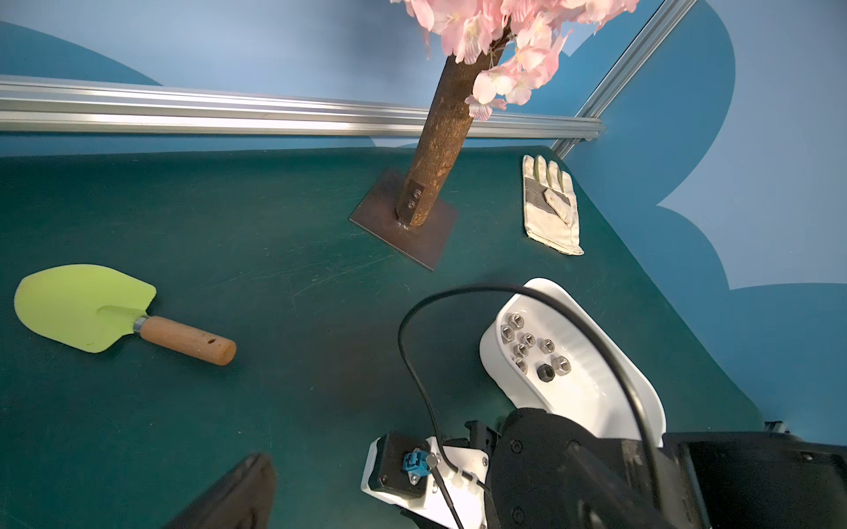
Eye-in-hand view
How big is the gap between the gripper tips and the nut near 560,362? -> Approximately 399 millimetres.
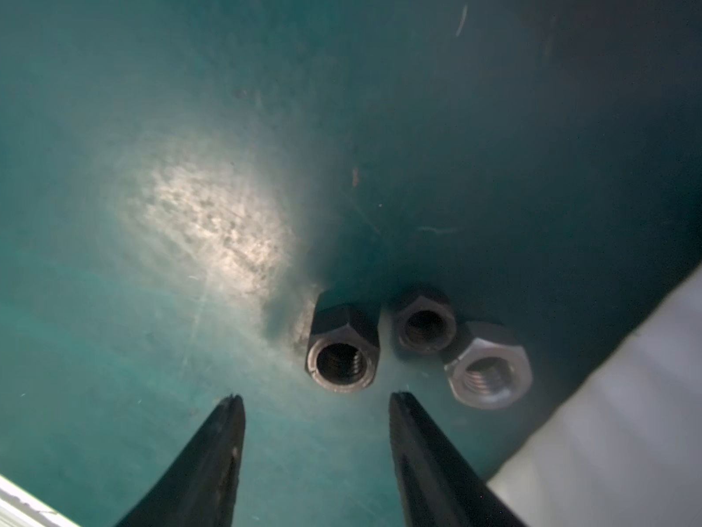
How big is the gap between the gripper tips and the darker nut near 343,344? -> Approximately 26 millimetres.
